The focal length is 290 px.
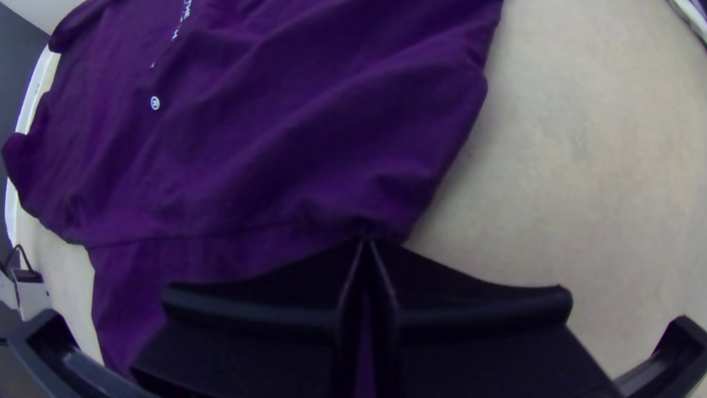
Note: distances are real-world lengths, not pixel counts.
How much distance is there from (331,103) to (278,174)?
35mm

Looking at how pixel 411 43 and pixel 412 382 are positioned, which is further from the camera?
pixel 411 43

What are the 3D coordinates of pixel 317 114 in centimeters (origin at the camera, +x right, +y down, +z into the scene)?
(-1.4, -3.2, 10.8)

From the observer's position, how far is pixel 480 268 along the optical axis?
106mm

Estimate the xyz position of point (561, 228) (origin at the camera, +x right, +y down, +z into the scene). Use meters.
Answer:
(0.086, 0.015, 0.099)

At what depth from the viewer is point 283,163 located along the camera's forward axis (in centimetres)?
11.2

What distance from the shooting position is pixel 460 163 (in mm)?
112

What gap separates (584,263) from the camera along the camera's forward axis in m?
0.09

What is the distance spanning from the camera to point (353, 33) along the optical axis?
0.12 metres

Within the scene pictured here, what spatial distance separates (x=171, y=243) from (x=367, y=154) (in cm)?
10.5

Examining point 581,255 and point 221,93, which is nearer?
point 581,255

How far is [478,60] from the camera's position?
4.17 inches

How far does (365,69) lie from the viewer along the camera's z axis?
0.11 m

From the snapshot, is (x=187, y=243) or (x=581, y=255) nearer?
(x=581, y=255)

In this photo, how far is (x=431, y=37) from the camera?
10.7 centimetres

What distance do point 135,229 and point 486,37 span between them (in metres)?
0.20

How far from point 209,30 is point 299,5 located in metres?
0.06

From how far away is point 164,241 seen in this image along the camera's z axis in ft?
0.41

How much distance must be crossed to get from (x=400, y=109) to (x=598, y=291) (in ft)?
0.39

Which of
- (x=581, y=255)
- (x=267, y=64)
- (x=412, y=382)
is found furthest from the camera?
(x=267, y=64)

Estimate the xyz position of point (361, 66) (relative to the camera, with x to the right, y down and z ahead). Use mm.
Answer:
(3, -56, 114)

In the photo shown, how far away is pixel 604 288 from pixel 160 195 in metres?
0.22

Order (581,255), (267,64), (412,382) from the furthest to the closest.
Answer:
(267,64)
(581,255)
(412,382)
